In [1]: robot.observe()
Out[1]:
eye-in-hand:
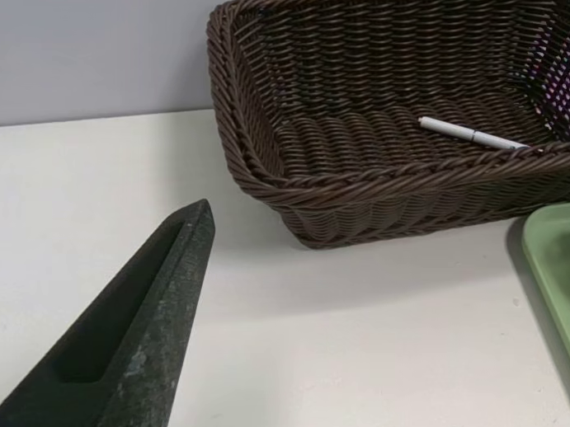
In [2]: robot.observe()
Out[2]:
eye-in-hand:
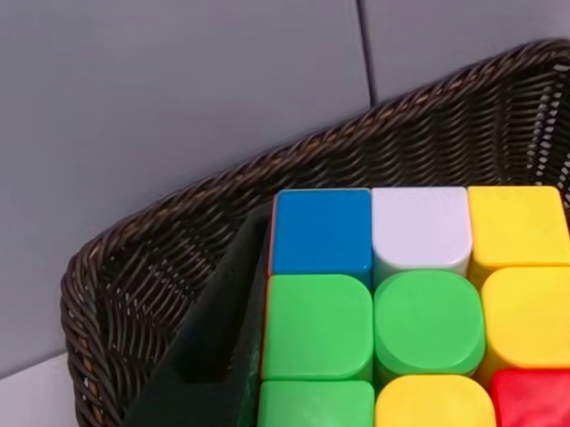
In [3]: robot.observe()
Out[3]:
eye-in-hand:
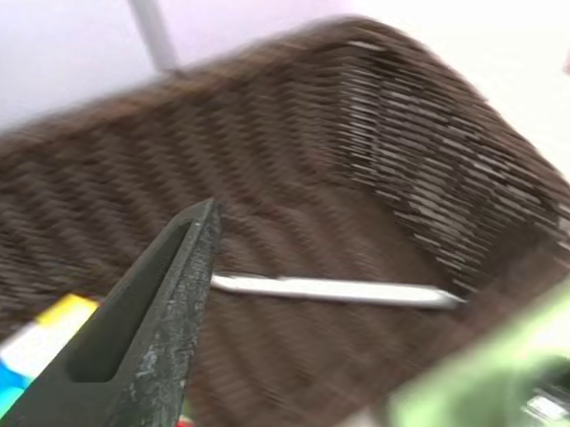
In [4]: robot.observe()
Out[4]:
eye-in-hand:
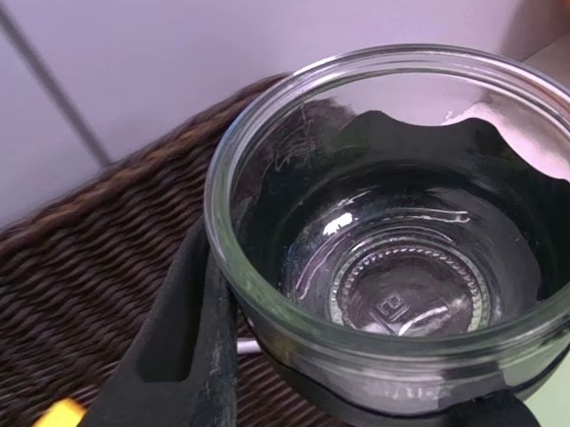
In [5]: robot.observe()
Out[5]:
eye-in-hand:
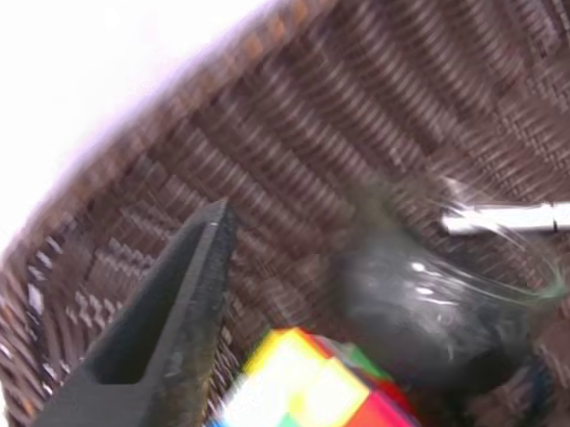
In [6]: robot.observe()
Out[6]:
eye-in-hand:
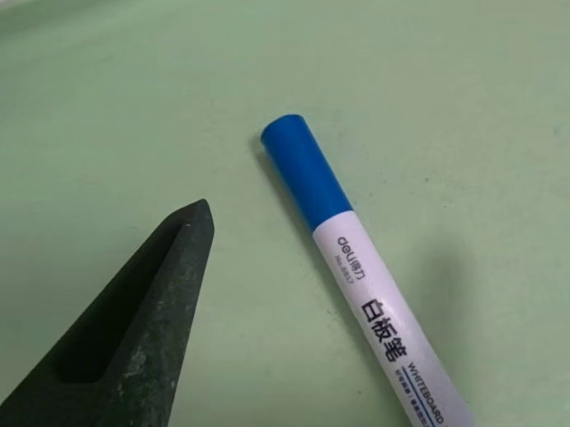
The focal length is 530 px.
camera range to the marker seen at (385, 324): 5.9 in
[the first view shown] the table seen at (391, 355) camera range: 12.7 in
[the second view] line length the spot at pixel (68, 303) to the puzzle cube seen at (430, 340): 8.3 in
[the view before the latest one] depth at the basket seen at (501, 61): 9.1 in
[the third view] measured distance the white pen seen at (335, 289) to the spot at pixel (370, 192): 3.0 in
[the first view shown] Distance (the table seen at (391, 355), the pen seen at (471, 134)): 8.0 in
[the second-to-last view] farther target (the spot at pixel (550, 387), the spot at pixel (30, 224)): The spot at pixel (30, 224)
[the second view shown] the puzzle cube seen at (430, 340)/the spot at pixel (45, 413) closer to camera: The puzzle cube seen at (430, 340)
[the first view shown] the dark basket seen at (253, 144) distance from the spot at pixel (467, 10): 8.6 in
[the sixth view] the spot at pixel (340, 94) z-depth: 7.6 in
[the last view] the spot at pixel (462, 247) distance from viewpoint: 6.8 in
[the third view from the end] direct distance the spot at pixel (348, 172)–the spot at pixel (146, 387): 3.1 in
